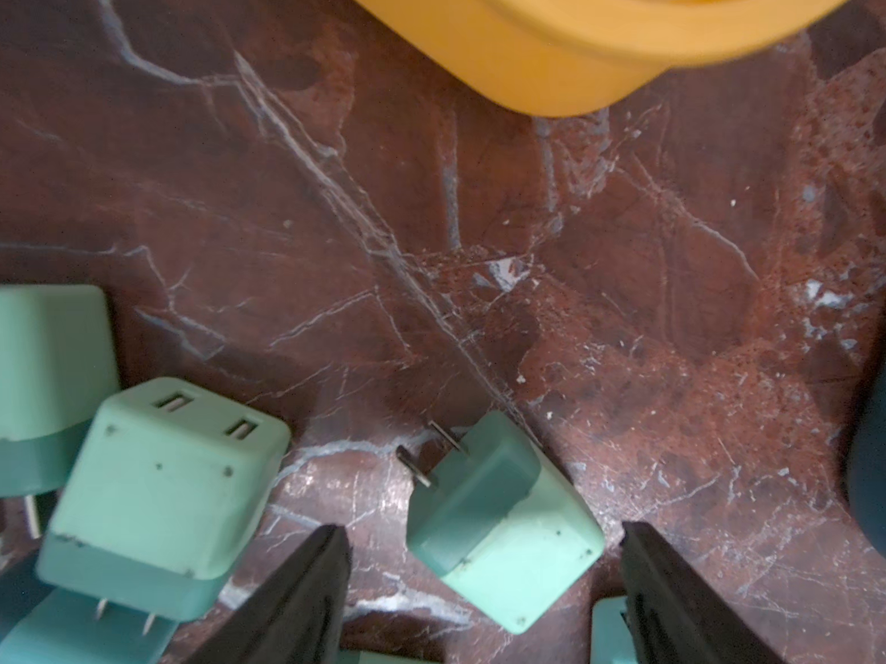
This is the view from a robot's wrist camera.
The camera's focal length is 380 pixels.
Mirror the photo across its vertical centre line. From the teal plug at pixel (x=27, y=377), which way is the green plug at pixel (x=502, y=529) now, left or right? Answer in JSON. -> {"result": "left"}
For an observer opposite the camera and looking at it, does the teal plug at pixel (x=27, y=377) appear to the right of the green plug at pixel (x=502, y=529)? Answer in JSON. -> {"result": "yes"}
